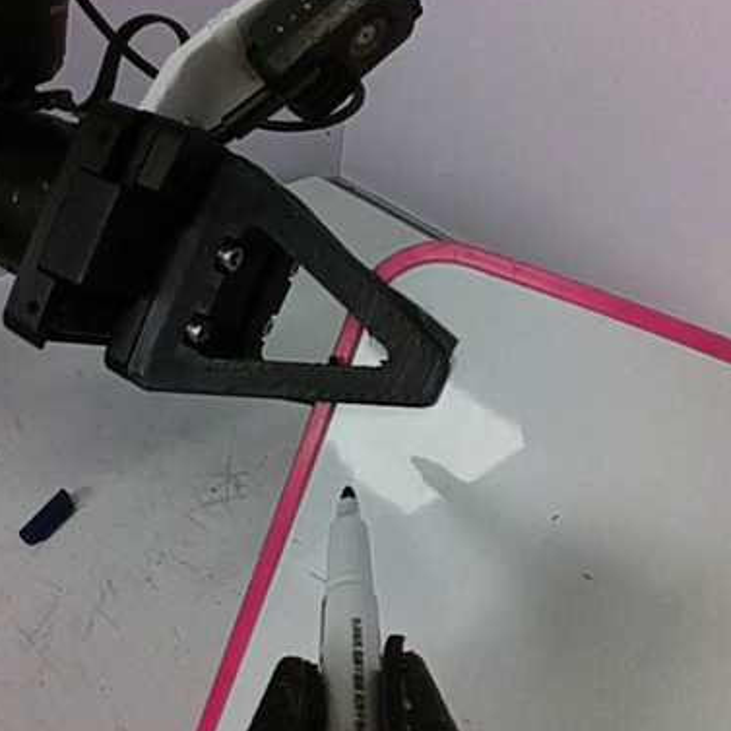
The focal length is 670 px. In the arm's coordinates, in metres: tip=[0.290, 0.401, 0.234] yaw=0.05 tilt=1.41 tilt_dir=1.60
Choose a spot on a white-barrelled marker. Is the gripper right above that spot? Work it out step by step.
White-barrelled marker: at (351, 609)
Where the gripper would land: (361, 682)
Gap right in the image ≈ -0.001 m
Gap up in the image ≈ 0.011 m
Image right, in the arm's axes = (cos(yaw), sin(yaw)) = (cos(0.05), sin(0.05)) = (0.999, 0.050)
Image up, in the arm's axes = (-sin(yaw), cos(yaw)) = (-0.050, 0.999)
Move = gap right × image right + gap up × image up = -0.001 × (0.999, 0.050) + 0.011 × (-0.050, 0.999) = (-0.002, 0.011) m
Target = tip + move = (0.290, 0.401) + (-0.002, 0.011) = (0.288, 0.412) m
Distance to move = √((-0.002)² + 0.011²) = 0.011 m
Lined up (within 0.02 m)? 0.011 < 0.02, so yes
